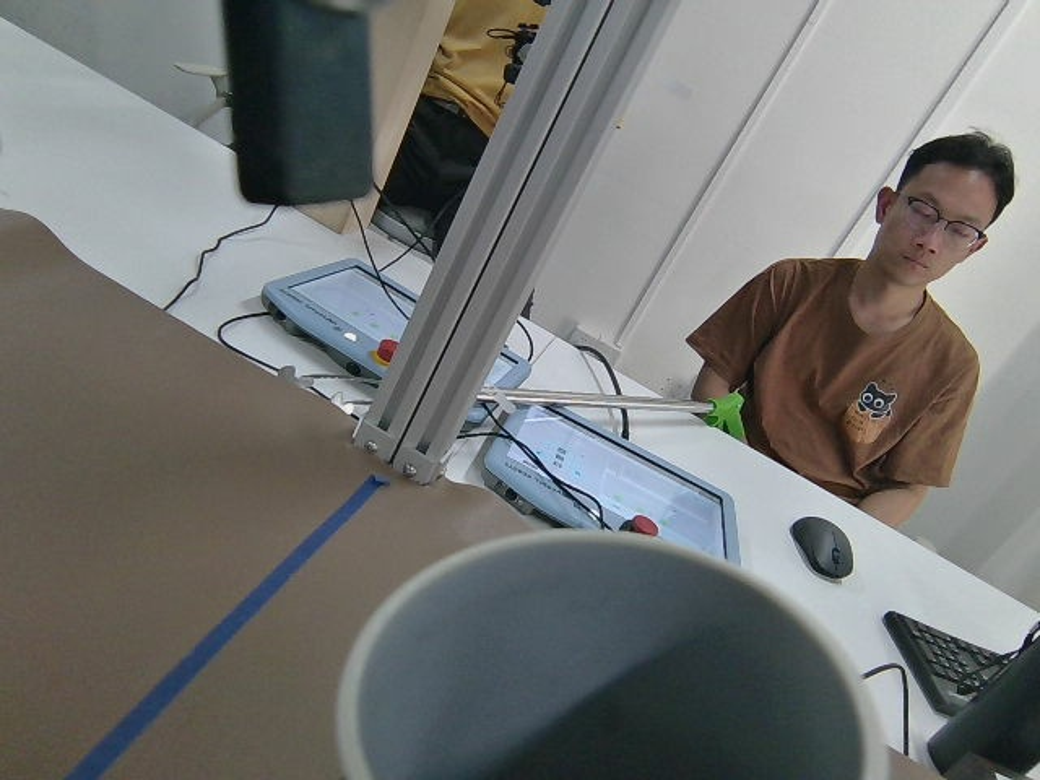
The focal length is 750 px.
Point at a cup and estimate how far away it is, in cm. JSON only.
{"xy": [546, 654], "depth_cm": 16.2}
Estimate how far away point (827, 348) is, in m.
1.46
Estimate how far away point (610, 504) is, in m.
0.80
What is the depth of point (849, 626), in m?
0.88
